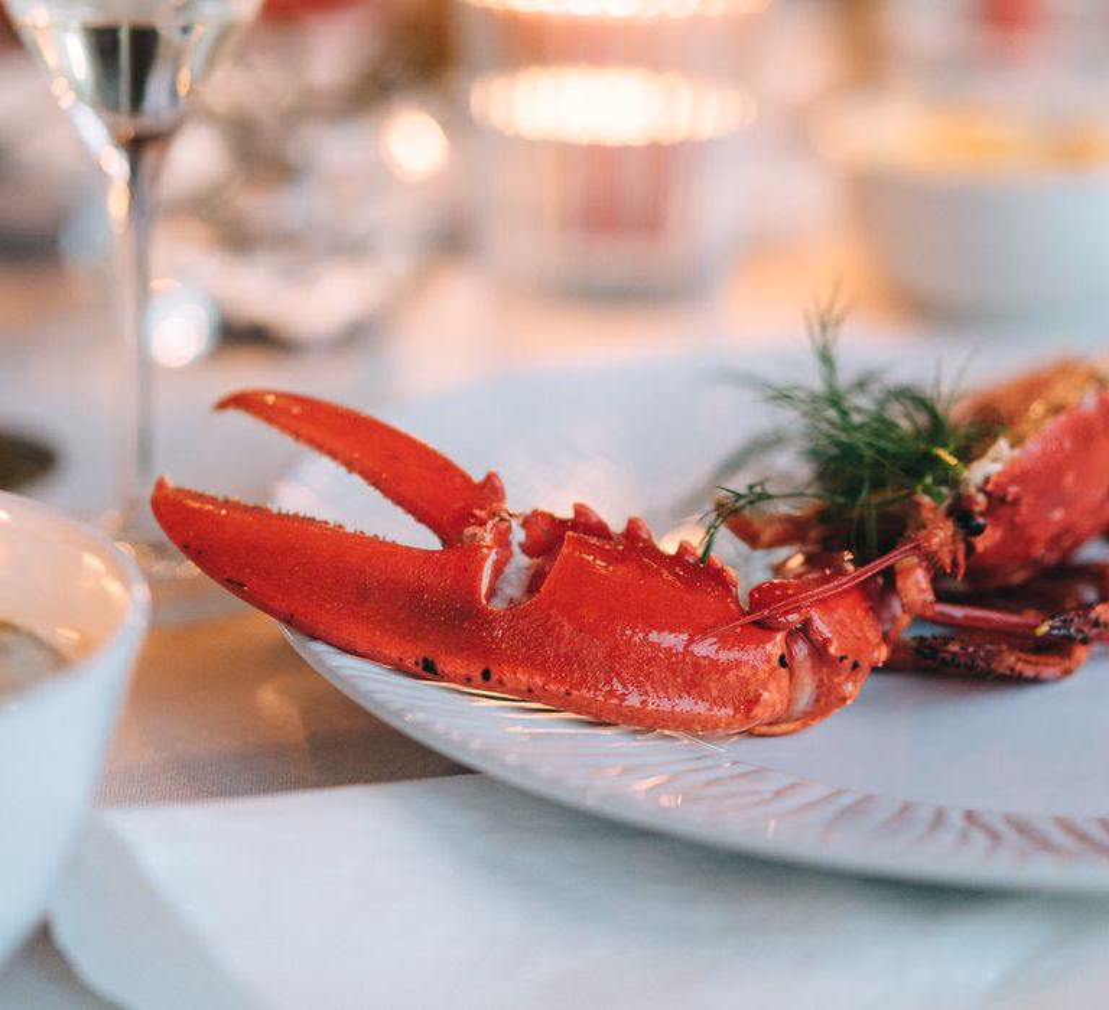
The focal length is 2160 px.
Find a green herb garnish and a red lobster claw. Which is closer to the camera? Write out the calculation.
Green herb garnish: pixel (859, 443), depth ≈ 43.7 cm
Red lobster claw: pixel (522, 595), depth ≈ 37.9 cm
Compare the depths: 37.9 < 43.7
Closer to the camera: red lobster claw
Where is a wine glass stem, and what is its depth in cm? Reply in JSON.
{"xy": [133, 329], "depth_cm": 47.5}
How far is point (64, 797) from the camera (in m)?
0.317
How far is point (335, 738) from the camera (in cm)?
39.8
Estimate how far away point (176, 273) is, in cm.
63.2
